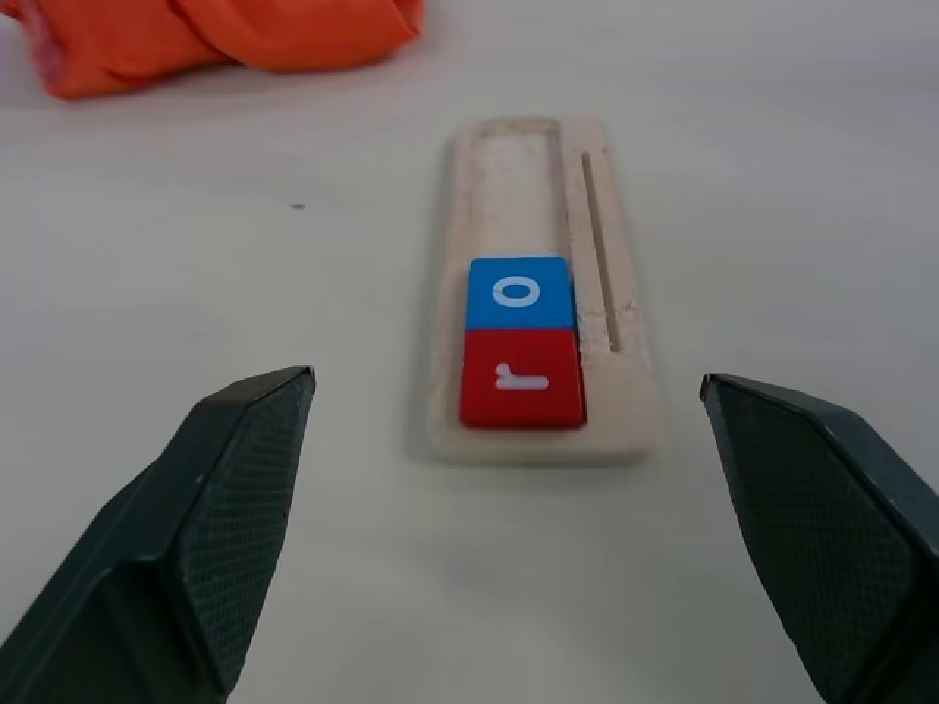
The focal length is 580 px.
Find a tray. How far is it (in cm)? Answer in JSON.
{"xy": [534, 175], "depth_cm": 22.8}
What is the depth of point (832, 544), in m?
0.067
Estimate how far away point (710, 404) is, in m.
0.102
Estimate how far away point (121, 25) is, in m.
0.293
